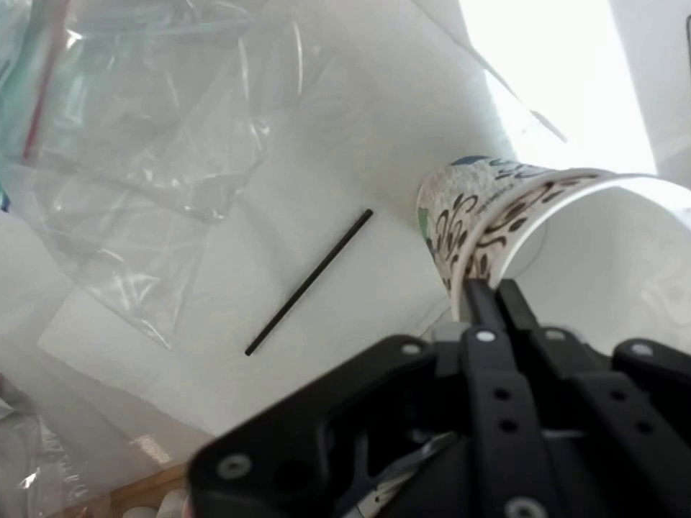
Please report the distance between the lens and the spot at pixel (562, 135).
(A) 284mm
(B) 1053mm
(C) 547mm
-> A
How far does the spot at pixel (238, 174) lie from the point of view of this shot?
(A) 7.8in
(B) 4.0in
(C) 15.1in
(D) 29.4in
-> A
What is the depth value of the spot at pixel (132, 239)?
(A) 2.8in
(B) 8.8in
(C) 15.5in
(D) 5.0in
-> B
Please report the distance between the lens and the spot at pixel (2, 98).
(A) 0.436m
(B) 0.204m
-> B
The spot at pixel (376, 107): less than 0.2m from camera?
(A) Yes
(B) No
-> B
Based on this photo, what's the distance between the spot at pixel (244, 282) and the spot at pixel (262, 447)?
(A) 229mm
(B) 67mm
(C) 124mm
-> A
